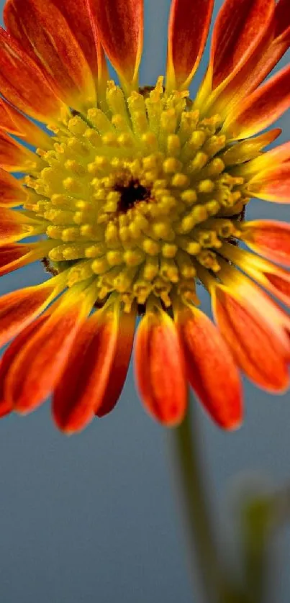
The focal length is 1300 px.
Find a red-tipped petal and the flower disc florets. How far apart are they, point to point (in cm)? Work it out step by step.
Red-tipped petal: pixel (94, 370), depth ≈ 11.2 cm
Flower disc florets: pixel (137, 196), depth ≈ 12.0 cm
Offset in the image plane ≈ 1.6 cm
Depth offset = 12.0 - 11.2 = 0.8 cm
Straight-line distance = √(offset in the image plane² + depth offset²) = √(1.6² + 0.8²) = 1.8 cm
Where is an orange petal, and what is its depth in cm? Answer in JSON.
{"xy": [44, 355], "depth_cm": 11.4}
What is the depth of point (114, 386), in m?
0.11
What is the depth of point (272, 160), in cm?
11.7
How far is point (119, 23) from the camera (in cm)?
12.2
